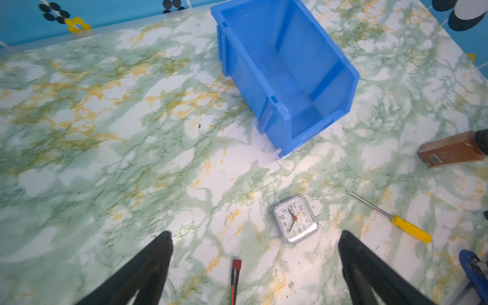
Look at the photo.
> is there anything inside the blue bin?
no, the bin looks empty.
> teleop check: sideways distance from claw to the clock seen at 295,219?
Right: 71 mm
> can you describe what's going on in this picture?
it's a view down onto a green and white marbled surface with an empty blue bin near the top. a small square clock, a yellow-handled screwdriver and a thin dark brush-like item are lying in the open, and a brown block-like object sits at the right. two dark gripper fingers poke in from the bottom.
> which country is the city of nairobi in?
kenya
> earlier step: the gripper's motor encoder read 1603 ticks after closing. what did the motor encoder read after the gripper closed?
1603 ticks
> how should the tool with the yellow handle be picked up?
grip it by the yellow handle
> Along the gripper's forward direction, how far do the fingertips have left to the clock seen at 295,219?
133 mm
